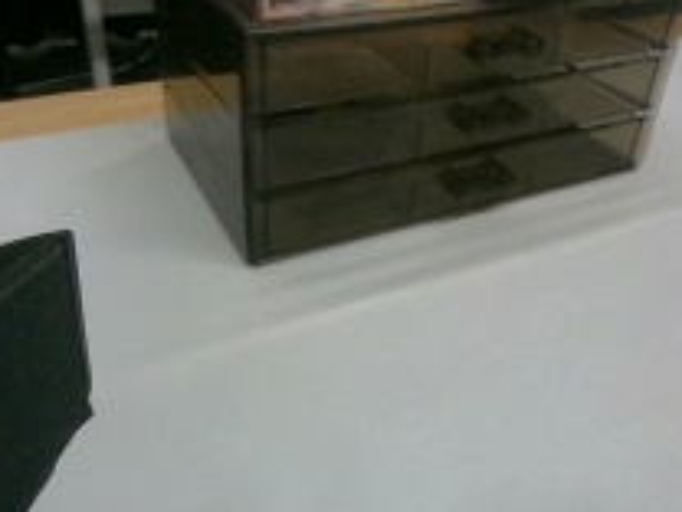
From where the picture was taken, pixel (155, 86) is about 506 millimeters away.
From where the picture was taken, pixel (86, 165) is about 379 millimeters away.
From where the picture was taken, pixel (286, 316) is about 290 millimeters away.
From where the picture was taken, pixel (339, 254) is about 324 millimeters away.
